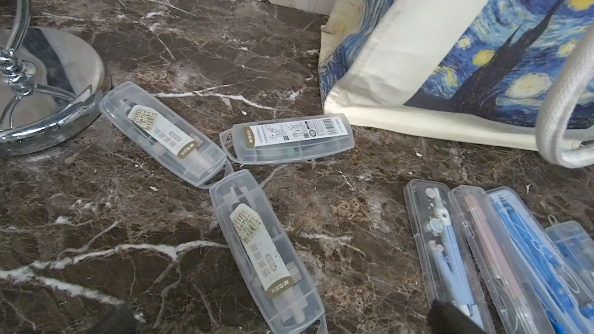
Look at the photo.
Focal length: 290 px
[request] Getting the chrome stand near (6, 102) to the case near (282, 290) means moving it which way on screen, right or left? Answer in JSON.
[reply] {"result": "right"}
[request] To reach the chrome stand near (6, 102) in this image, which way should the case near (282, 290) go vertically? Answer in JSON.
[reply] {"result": "up"}
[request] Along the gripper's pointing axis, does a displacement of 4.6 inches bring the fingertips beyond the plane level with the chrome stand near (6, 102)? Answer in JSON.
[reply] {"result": false}
